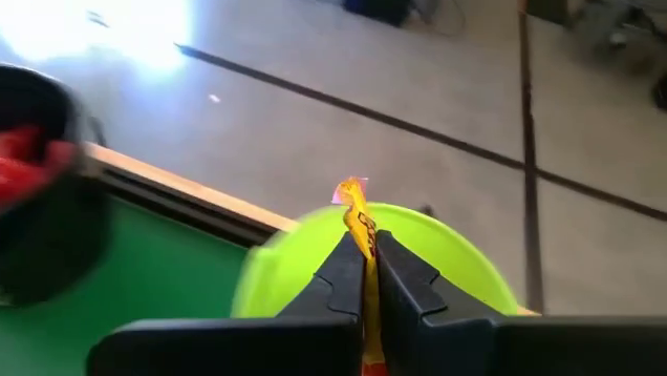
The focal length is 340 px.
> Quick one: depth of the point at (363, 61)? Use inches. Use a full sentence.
The point at (363, 61) is at a depth of 83.3 inches.
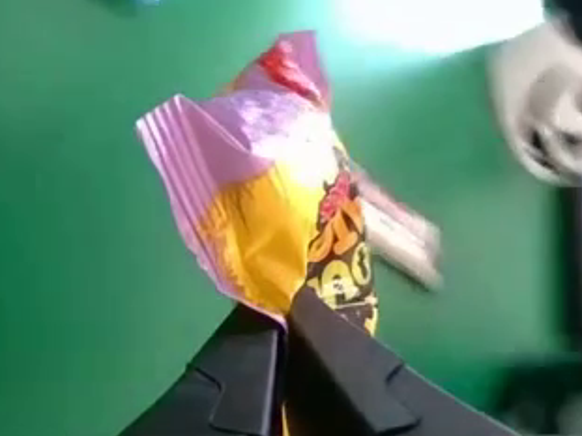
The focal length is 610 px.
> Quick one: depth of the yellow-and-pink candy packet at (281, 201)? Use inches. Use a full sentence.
The yellow-and-pink candy packet at (281, 201) is at a depth of 3.5 inches.
